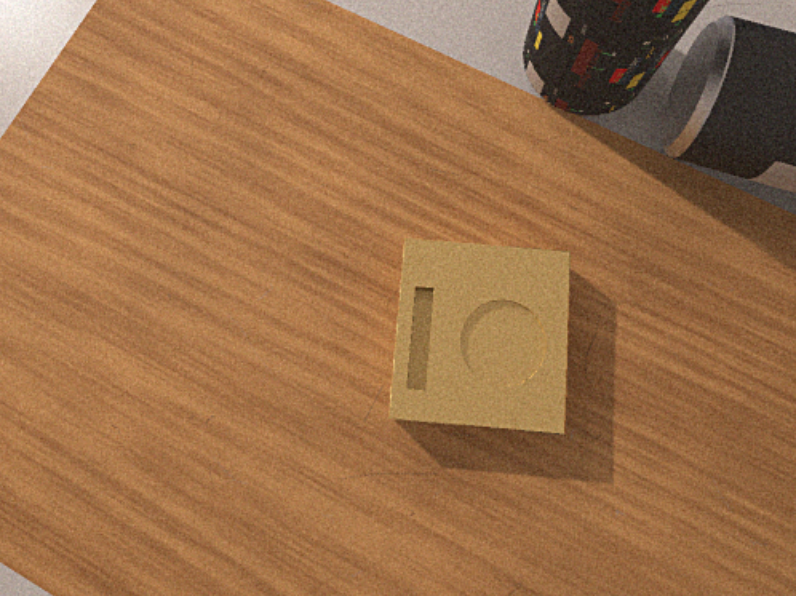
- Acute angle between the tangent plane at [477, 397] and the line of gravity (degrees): 90°
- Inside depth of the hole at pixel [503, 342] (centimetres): 0.3 centimeters
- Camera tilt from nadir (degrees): 8°
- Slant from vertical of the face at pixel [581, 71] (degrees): 0°
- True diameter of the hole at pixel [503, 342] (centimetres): 3.8 centimeters
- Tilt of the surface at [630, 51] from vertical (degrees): 0°
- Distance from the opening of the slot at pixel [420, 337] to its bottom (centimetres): 1.1 centimeters
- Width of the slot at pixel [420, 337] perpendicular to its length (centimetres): 0.8 centimeters
